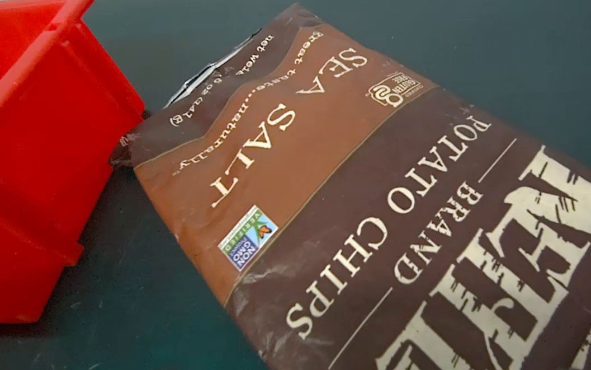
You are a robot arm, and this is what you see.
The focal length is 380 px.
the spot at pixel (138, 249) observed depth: 23.2 centimeters
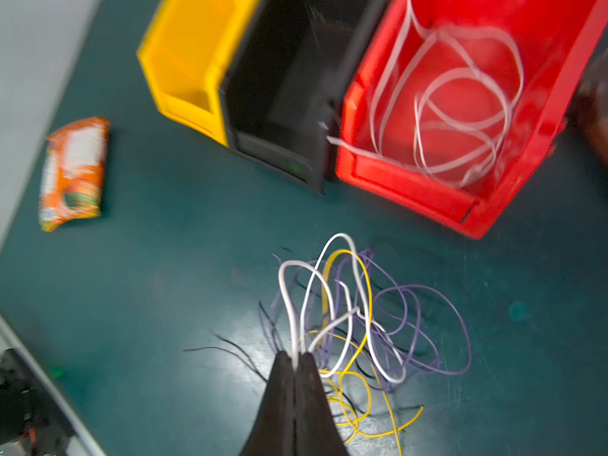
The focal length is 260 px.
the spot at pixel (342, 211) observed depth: 26.3 centimeters
